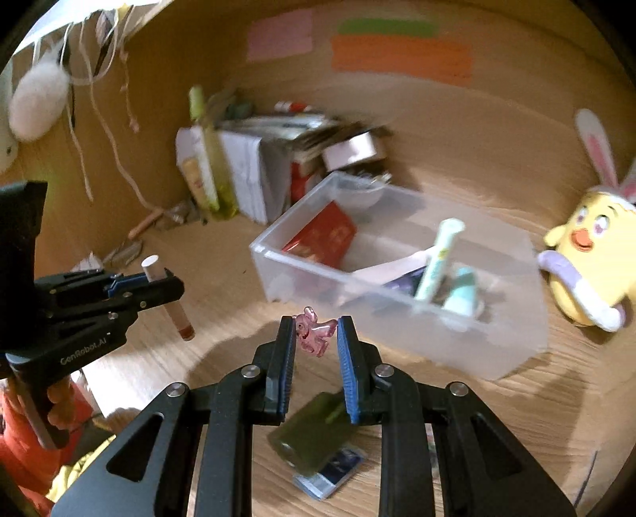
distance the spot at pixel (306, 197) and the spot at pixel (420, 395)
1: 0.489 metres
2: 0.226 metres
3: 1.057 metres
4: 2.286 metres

2

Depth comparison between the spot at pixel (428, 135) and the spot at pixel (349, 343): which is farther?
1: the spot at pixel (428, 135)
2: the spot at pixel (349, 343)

1

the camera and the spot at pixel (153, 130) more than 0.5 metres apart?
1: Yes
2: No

2

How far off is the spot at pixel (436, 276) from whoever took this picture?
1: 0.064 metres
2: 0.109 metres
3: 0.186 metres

3

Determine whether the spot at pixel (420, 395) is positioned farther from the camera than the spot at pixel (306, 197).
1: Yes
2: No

2

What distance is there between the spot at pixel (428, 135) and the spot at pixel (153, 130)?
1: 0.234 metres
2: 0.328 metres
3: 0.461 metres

3

